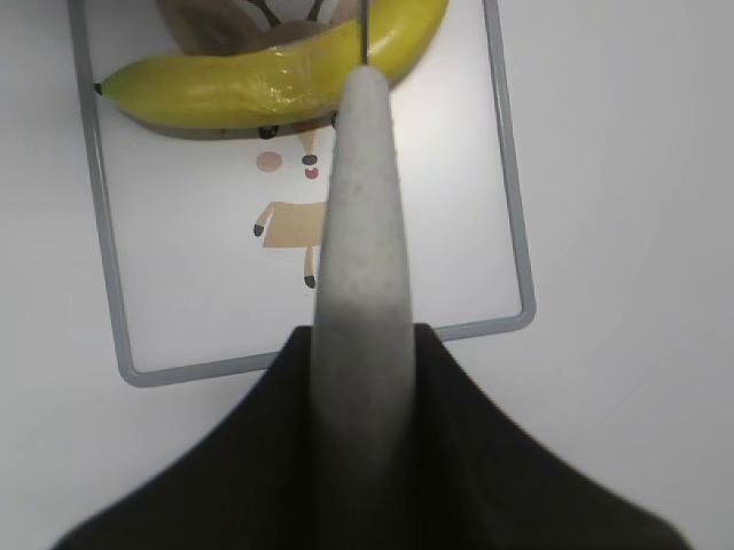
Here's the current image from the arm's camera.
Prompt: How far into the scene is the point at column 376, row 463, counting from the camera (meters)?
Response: about 0.087 meters

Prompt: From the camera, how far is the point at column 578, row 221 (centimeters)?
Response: about 30.5 centimeters

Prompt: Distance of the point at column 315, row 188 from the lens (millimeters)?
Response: about 300 millimeters

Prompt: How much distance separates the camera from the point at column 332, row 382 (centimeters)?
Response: about 9.1 centimeters

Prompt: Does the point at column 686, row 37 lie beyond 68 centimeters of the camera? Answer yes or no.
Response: no

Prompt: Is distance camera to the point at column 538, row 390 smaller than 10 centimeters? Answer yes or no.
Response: no

